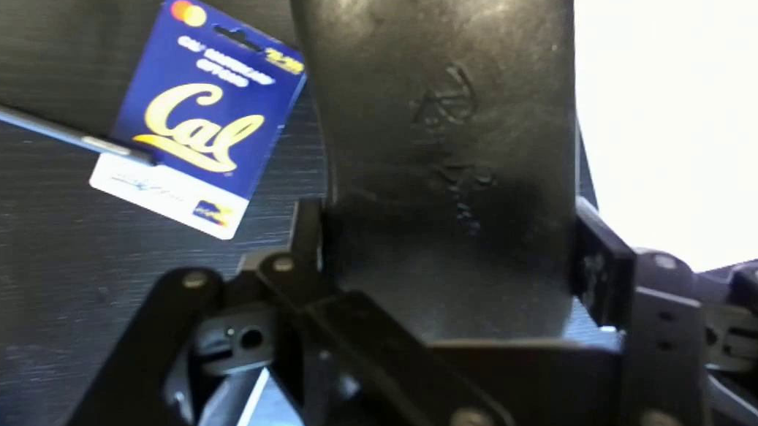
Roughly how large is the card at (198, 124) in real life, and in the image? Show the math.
Physical span ≈ 13.4 cm
Edge pixels: (162, 214), (241, 23)
Span in pixels = √((241 - 162)² + (214 - 23)²) = 207 px
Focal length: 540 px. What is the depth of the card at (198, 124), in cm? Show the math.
Depth = focal length × physical span / span in pixels = 540 × 13.4 / 207 = 35.0 cm
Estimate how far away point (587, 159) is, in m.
0.384
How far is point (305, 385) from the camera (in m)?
0.104
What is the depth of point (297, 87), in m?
0.340
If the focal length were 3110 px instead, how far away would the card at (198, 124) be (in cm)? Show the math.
Depth = focal length × physical span / span in pixels = 3110 × 13.4 / 207 = 201.3 cm
